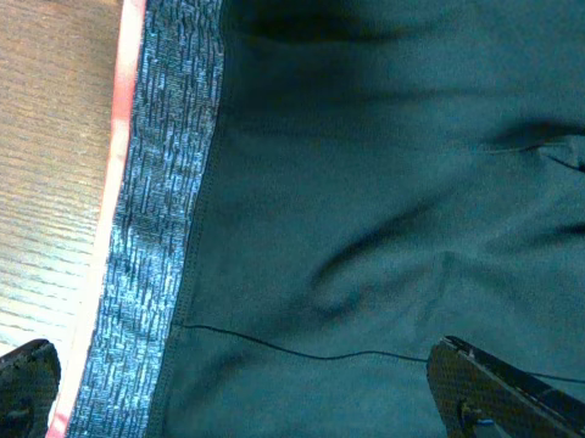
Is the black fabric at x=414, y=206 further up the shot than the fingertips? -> Yes.
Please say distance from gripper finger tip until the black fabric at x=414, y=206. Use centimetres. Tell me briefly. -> Around 16.1 cm, I'd say.
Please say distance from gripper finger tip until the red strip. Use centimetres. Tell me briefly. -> Around 16.1 cm, I'd say.
